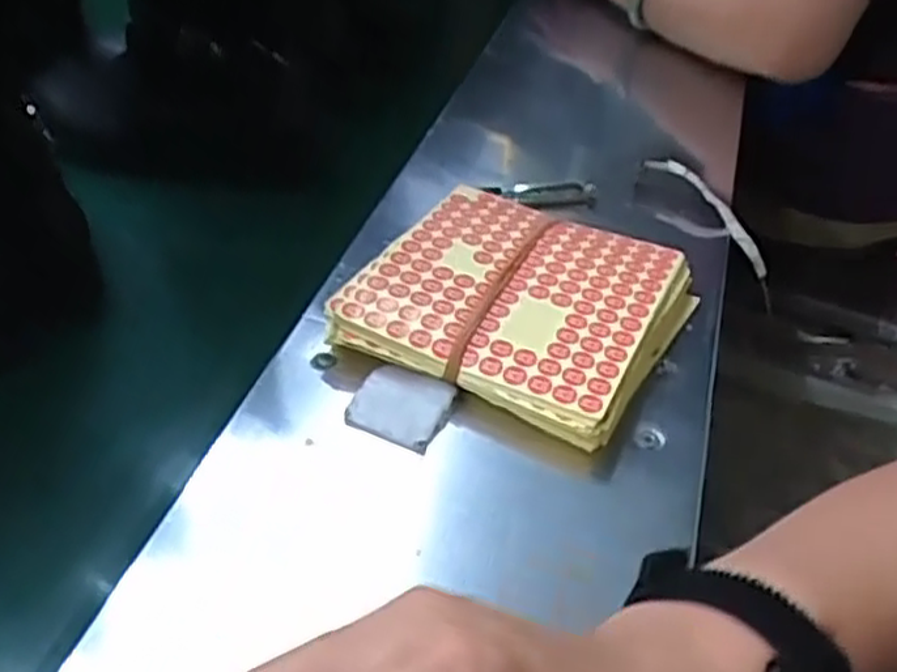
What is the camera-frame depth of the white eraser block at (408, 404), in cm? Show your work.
Edge pixels: (356, 390), (443, 426)
Actual size parallel to the image plane ≈ 5.0 cm
Apparent size = √((443 - 356)² + (426 - 390)²) = 94 px
Focal length ≈ 880 px
Distance from the camera = focal length · actual size / apparent size = 880 · 5.0 / 94 = 46.8 cm
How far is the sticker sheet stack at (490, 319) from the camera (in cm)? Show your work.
Edge pixels: (386, 247), (657, 361)
Actual size parallel to the image plane ≈ 17.6 cm
Apparent size = √((657 - 386)² + (361 - 247)²) = 294 px
Distance from the camera = focal length · actual size / apparent size = 880 · 17.6 / 294 = 52.7 cm
